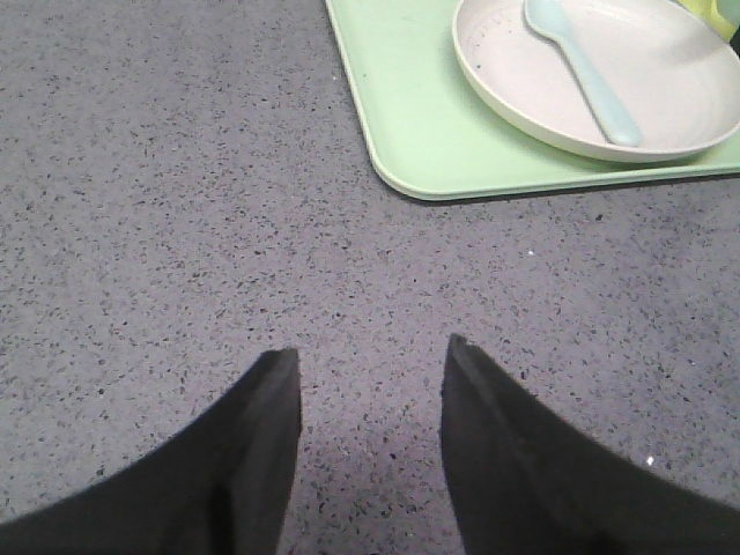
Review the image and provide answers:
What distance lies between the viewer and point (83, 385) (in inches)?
9.42

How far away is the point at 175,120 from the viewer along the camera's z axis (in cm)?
33.7

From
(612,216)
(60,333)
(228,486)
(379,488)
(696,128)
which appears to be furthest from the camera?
(696,128)

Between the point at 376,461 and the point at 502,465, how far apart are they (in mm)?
162

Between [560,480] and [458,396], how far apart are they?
0.04m

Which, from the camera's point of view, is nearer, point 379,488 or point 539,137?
point 379,488

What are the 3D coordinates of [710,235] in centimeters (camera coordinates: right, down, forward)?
(19.5, -0.9, 32.8)

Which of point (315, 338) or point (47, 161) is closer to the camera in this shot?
point (315, 338)

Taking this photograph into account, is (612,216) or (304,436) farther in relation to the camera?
(612,216)

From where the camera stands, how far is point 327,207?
1.018ft

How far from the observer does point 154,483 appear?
6.9 cm

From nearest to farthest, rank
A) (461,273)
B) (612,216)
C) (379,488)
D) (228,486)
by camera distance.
(228,486), (379,488), (461,273), (612,216)

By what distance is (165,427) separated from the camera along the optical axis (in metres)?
0.23

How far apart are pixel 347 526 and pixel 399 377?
6.5 centimetres

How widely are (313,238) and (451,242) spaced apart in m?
0.07

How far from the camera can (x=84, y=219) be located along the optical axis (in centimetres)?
28.9

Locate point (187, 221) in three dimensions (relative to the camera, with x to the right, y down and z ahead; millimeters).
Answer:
(-95, -16, 295)

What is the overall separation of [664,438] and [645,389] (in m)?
0.02

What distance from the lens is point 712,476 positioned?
245 millimetres

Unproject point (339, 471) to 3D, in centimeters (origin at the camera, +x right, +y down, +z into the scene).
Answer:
(-1.3, 8.9, 23.0)

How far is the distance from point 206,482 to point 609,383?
239 millimetres

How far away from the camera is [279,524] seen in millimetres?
101

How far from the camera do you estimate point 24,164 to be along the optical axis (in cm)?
30.5
